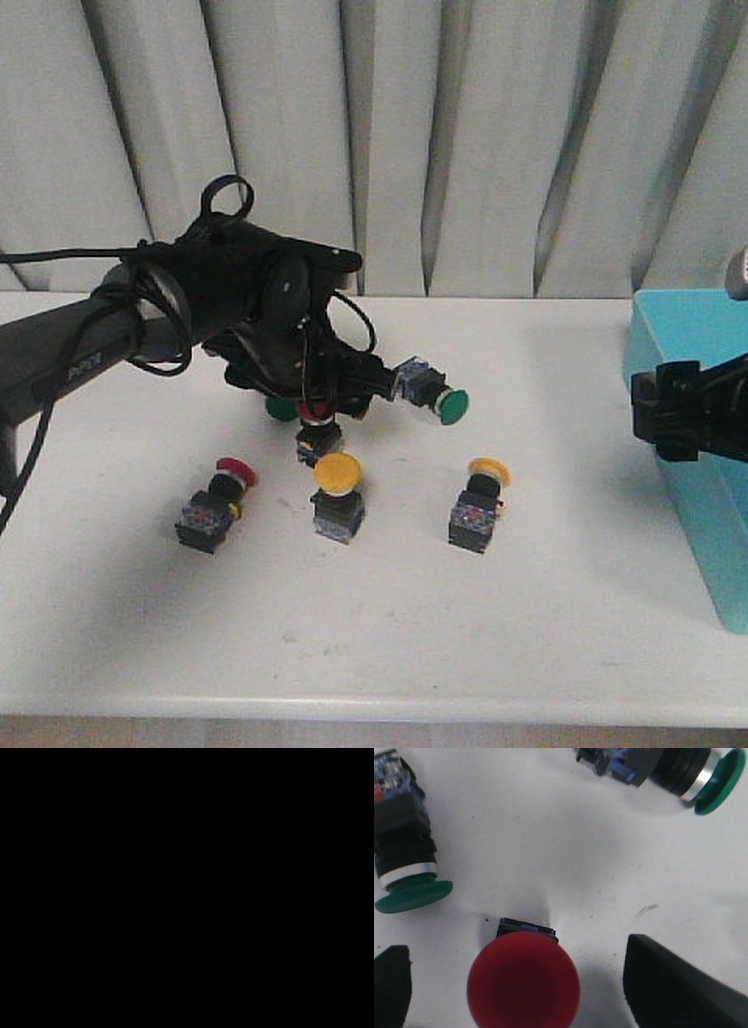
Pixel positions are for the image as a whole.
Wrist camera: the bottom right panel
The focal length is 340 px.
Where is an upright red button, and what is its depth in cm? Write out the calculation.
Position in the image: (523, 996)
Edge pixels: (470, 973), (579, 999)
Size in pixels = √((579 − 470)² + (999 − 973)²) = 112 px
Physical size ≈ 3.9 cm
Distance from the camera = focal length × physical size / size in pixels = 340 × 3.9 / 112 = 11.8 cm
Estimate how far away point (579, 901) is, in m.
0.198
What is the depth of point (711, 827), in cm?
20.5
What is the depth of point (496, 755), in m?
0.202
